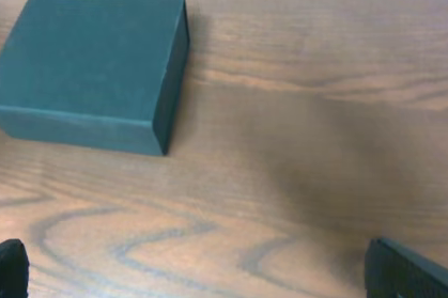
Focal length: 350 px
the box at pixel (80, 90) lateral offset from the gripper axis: left 5 inches
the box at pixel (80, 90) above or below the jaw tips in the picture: above
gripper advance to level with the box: 11 inches
